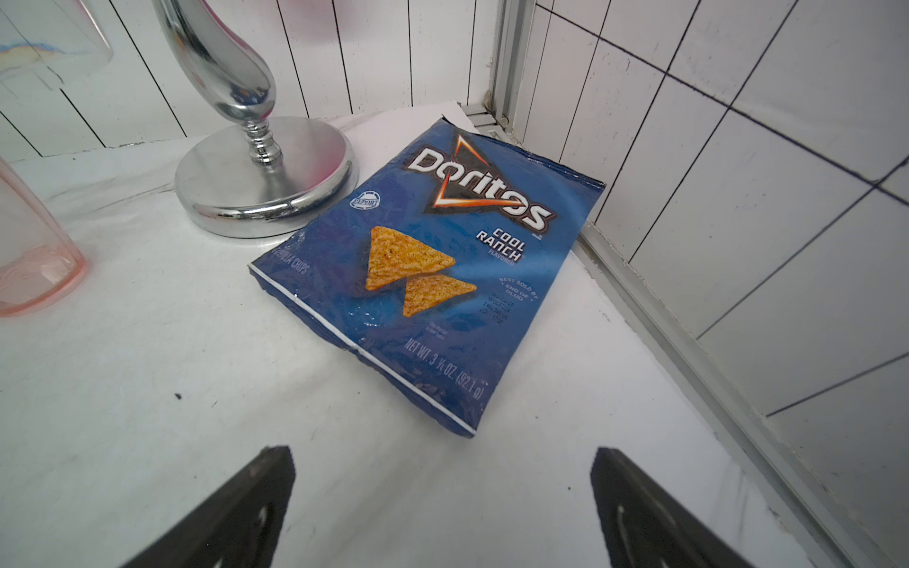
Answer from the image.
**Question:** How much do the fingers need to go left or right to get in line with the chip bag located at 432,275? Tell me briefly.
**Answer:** 0.4 inches to the left or so.

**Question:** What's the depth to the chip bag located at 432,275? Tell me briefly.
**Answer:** The camera is 8.3 inches from the chip bag located at 432,275.

